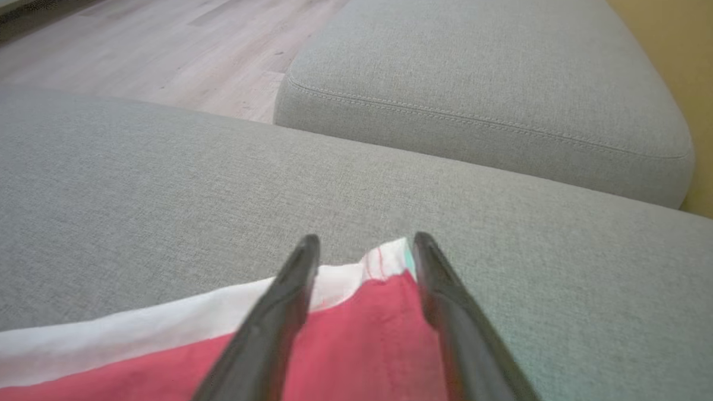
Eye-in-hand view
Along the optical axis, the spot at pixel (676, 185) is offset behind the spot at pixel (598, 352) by 18.8 centimeters.
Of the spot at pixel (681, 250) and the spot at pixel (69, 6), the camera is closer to the spot at pixel (681, 250).
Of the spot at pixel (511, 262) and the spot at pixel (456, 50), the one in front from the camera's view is the spot at pixel (511, 262).
